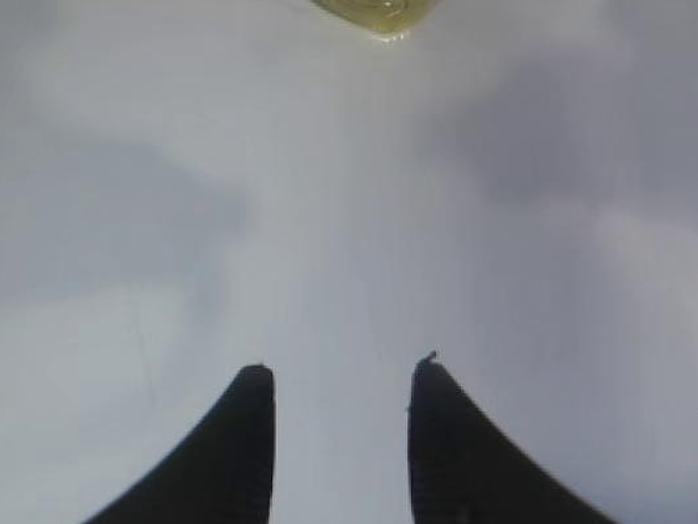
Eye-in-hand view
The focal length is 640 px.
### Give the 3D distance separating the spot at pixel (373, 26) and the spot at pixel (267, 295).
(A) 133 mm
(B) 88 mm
(A) 133 mm

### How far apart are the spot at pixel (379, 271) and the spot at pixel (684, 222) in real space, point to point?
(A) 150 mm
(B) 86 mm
(A) 150 mm

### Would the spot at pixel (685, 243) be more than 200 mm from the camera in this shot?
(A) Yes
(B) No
(A) Yes

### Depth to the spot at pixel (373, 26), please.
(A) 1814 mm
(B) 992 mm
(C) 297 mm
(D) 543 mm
(C) 297 mm

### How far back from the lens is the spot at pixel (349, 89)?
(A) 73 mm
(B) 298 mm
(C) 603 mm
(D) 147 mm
(B) 298 mm

